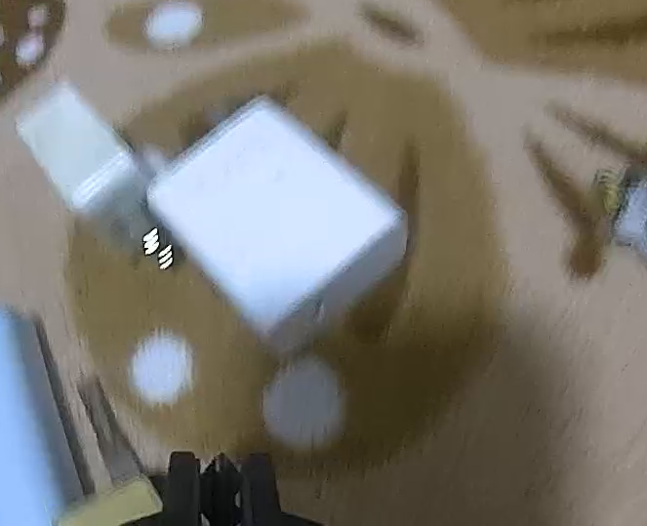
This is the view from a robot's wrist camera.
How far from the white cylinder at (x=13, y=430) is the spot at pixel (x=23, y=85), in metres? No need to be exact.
0.18
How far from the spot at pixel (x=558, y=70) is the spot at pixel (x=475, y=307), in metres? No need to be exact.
0.10
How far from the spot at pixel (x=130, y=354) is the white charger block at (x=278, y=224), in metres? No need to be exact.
0.06
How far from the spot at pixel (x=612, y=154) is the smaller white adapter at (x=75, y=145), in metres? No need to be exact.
0.18
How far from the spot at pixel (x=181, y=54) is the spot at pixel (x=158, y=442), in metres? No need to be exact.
0.16
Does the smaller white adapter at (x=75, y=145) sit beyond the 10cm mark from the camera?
yes
